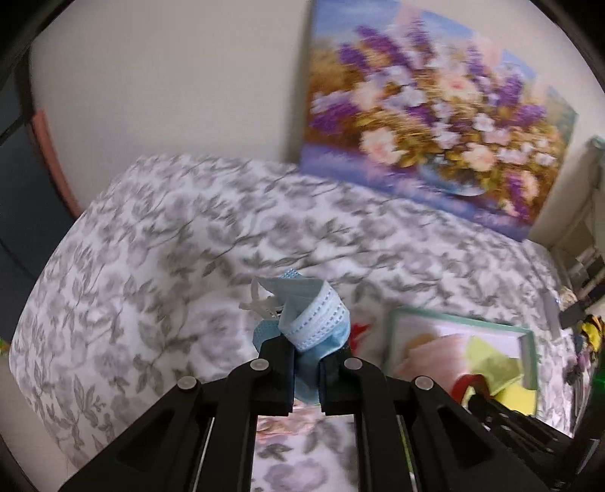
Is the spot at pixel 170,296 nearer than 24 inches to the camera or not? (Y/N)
Y
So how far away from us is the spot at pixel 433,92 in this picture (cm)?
roughly 27 centimetres
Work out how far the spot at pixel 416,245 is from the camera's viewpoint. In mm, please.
roughly 362 millimetres
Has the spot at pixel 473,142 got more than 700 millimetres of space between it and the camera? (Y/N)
N
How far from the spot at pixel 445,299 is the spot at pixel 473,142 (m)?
roughly 0.30 metres
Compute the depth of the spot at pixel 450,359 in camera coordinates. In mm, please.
roughly 194 millimetres
